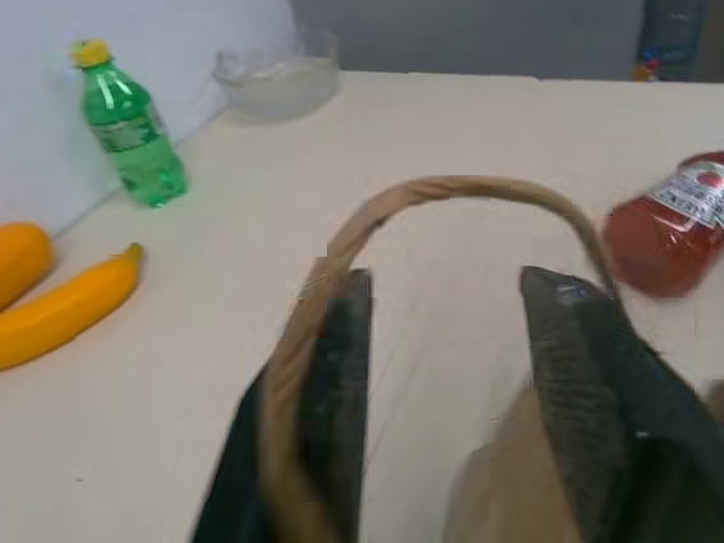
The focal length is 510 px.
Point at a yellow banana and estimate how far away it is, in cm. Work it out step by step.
Location: (46, 322)
Opposite edges: (59, 286), (82, 330)
Span in pixels = sqrt((82 - 59)^2 + (330 - 286)^2) = 50 px
True span: about 3.8 cm
Depth = focal length * true span / span in pixels = 510 * 3.8 / 50 = 38.8 cm
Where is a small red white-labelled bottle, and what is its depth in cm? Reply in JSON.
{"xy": [668, 235], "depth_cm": 30.8}
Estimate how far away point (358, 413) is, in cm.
7.9
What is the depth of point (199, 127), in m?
0.643
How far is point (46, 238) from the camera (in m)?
0.447
